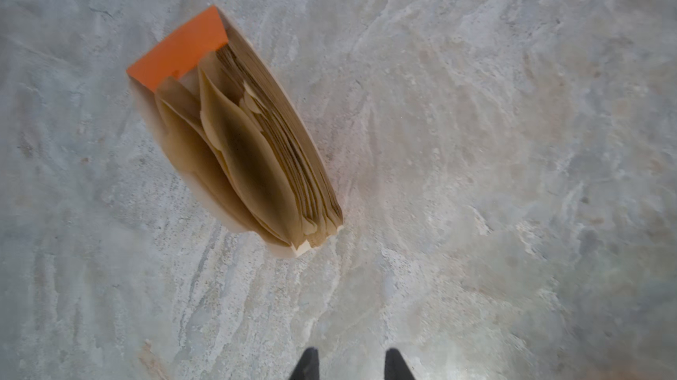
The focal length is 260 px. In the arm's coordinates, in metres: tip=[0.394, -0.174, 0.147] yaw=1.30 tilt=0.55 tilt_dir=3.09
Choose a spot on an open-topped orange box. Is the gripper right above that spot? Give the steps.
Open-topped orange box: at (178, 52)
Where the gripper would land: (371, 286)
Gap right in the image ≈ -0.087 m
Gap up in the image ≈ 0.126 m
Image right, in the arm's axes = (cos(yaw), sin(yaw)) = (cos(1.30), sin(1.30)) = (0.267, 0.964)
Image up, in the arm's axes = (-sin(yaw), cos(yaw)) = (-0.964, 0.267)
Move = gap right × image right + gap up × image up = -0.087 × (0.267, 0.964) + 0.126 × (-0.964, 0.267) = (-0.145, -0.050) m
Goal = tip + move = (0.394, -0.174) + (-0.145, -0.050) = (0.249, -0.224) m
Length of the move = √((-0.145)² + (-0.050)²) = 0.153 m
Lined up (within 0.02 m)? 0.153 ≥ 0.02, so no
